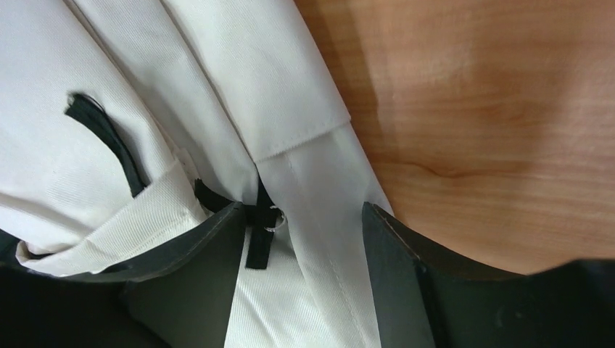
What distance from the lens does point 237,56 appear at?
0.136 metres

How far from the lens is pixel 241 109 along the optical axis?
5.56 inches

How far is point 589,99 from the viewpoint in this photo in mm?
102

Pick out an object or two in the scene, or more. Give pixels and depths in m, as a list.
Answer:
- bag (319, 210): 0.146 m

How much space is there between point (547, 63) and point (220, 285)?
0.445 feet

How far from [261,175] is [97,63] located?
3.59 inches

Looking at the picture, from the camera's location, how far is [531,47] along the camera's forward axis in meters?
0.106

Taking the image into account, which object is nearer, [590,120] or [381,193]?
[590,120]

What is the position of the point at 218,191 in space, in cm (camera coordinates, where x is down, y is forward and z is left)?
(0.9, 15.7, 4.3)

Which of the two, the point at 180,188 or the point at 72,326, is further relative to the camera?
the point at 180,188

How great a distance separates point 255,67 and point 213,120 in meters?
0.032

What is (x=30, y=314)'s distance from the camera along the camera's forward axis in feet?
0.127

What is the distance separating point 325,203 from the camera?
0.145m

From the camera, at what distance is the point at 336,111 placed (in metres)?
0.134

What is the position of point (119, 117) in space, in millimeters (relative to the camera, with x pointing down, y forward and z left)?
(-26, 145, 87)

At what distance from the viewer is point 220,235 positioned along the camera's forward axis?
0.352 ft

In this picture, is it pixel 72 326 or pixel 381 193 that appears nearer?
pixel 72 326

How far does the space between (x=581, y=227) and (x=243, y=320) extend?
0.521 ft
